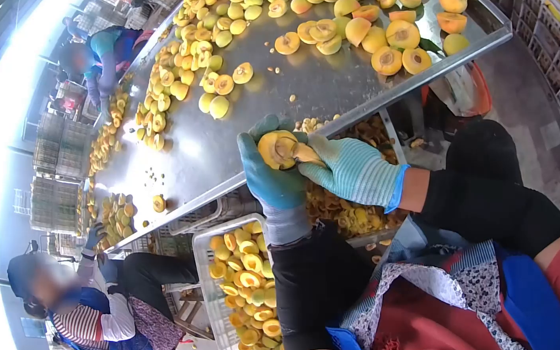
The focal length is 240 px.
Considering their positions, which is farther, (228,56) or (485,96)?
(228,56)

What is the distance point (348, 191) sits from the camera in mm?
303

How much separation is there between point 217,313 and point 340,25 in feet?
3.195

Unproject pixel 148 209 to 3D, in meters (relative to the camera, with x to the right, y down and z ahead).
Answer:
(-0.486, 0.137, 0.806)

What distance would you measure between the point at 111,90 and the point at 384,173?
1606mm

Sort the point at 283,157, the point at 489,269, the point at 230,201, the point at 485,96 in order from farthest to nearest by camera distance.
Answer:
1. the point at 230,201
2. the point at 485,96
3. the point at 283,157
4. the point at 489,269

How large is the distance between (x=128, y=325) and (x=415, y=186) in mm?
1006

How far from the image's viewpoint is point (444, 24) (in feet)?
1.015

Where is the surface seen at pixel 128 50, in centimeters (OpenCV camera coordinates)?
(-107.6, -84.2, 129.7)

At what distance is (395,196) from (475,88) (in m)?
0.488

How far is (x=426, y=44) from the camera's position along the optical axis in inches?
14.09

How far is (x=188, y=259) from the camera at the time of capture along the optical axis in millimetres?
1168

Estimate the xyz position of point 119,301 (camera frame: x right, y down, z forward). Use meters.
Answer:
(-0.624, 0.508, 0.703)

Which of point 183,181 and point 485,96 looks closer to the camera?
point 485,96

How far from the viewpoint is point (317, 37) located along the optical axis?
0.444 m

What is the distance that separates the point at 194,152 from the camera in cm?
70.1

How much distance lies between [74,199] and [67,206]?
11.1 centimetres

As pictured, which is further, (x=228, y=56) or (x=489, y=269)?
(x=228, y=56)

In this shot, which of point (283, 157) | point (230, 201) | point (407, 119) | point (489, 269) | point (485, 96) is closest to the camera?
point (489, 269)

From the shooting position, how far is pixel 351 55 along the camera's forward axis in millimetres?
456

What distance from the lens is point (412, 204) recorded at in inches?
10.42

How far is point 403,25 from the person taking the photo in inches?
13.87

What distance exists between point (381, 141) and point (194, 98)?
2.011 ft
